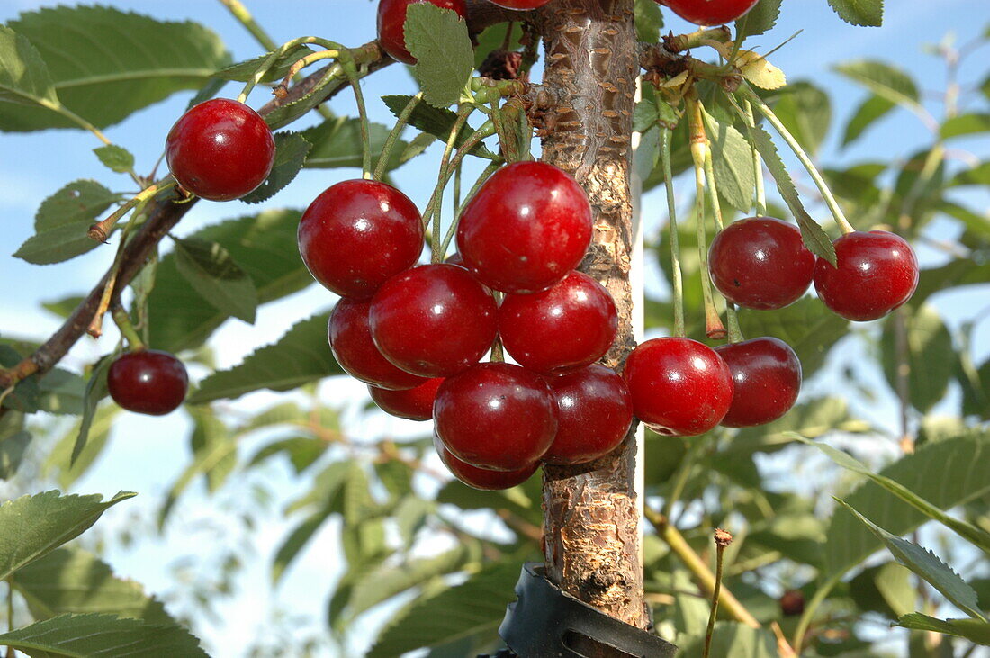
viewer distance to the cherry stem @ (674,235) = 22 centimeters.
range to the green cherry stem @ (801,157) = 23 centimeters.
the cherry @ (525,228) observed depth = 19 centimeters.
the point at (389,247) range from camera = 20 centimeters.
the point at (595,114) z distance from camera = 22 centimeters.
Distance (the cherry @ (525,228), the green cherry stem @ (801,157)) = 7 centimeters.
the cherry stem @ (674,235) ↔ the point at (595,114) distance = 2 centimeters.
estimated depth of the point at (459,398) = 20 centimeters.
